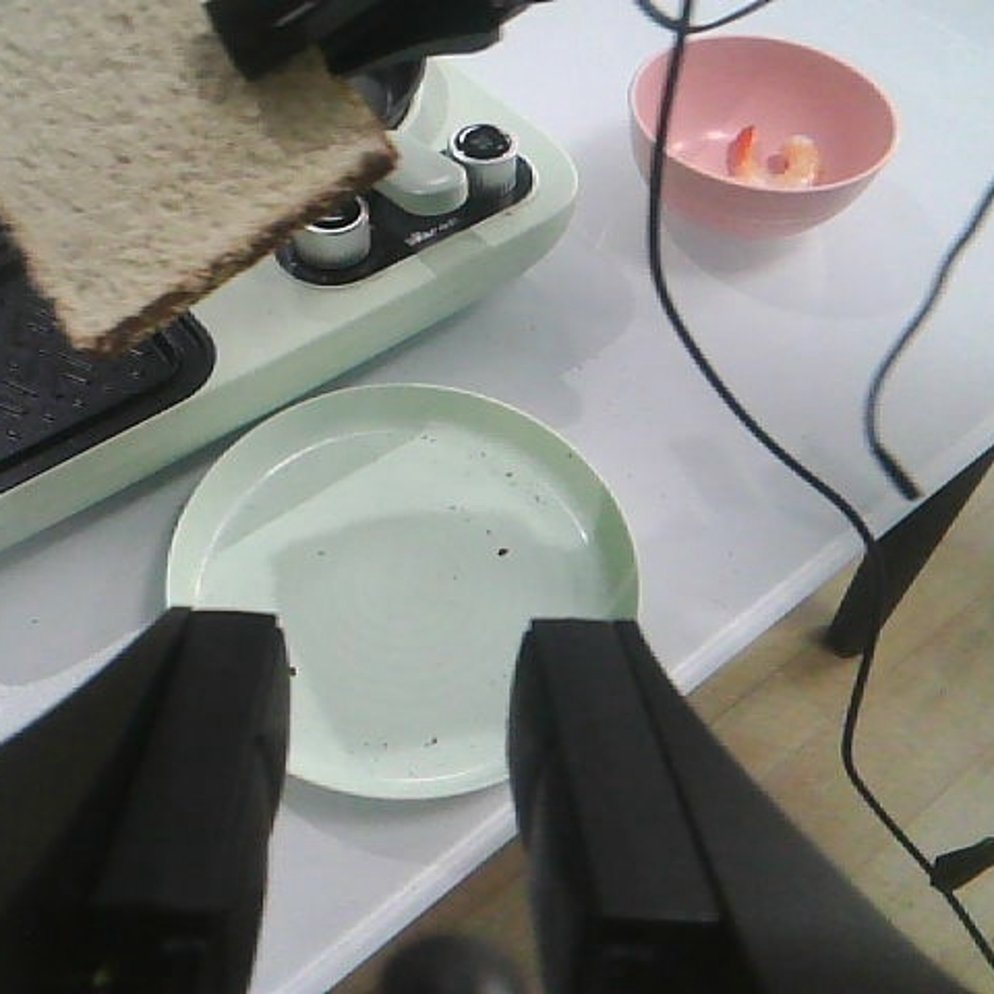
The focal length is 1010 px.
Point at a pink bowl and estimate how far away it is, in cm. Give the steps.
Position in the image: (783, 88)
Opposite edges: (673, 118), (883, 164)
Apparent span = √((883 − 673)² + (164 − 118)²) = 215 px
Real span ≈ 11.7 cm
Distance = focal length × real span ÷ apparent span = 1010 × 11.7 ÷ 215 = 55.0 cm
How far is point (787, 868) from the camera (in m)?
0.075
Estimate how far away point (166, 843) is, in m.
0.077
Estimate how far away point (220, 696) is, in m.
0.097
